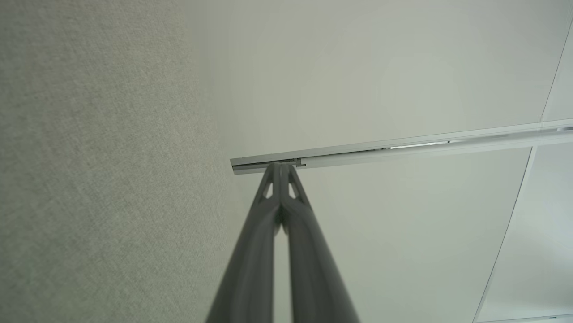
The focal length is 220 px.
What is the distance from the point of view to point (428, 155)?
2.389 feet

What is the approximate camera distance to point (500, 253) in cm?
87.7

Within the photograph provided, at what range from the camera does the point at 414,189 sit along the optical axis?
78.7cm

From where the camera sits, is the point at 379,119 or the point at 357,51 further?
the point at 379,119

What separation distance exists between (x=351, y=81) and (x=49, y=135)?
25.10 inches

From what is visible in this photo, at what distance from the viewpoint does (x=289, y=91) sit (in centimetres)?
66.1

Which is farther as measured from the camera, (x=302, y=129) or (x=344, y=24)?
(x=302, y=129)

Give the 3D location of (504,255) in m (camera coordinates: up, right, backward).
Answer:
(-0.434, 0.919, -0.880)

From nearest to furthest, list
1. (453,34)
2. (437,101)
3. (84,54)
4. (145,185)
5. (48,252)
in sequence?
(48,252) → (84,54) → (145,185) → (453,34) → (437,101)

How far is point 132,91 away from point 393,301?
4.403ft

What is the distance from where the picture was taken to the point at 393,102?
651 mm

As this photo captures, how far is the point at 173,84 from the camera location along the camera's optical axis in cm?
27.1

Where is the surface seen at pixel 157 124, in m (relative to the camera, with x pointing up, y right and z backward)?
(0.030, -0.136, -0.229)

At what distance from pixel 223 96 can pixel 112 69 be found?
514mm

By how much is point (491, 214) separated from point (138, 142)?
3.666 ft

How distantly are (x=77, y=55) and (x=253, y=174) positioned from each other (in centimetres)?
65.7

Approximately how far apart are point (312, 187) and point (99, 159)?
71.3 cm

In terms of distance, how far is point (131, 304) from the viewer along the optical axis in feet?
0.547

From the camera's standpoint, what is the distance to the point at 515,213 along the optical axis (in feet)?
2.588

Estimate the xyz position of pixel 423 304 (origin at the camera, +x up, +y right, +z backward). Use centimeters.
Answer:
(-75.4, 67.9, -105.8)

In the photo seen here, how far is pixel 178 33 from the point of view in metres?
0.310

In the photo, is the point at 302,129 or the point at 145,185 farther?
the point at 302,129

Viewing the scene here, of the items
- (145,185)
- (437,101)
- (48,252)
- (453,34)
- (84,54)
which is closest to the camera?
(48,252)
